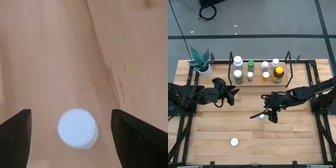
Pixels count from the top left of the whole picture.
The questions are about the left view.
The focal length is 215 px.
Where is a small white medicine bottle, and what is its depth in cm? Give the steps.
Pixel: (77, 127)
Edge pixels: (78, 108), (78, 149)
Apparent size = 149 - 108 = 41 px
Real size ≈ 3.4 cm
Depth = focal length × real size / apparent size = 215 × 3.4 / 41 = 17.8 cm
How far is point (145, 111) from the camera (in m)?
0.24
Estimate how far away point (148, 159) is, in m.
0.07
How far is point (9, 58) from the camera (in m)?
0.30
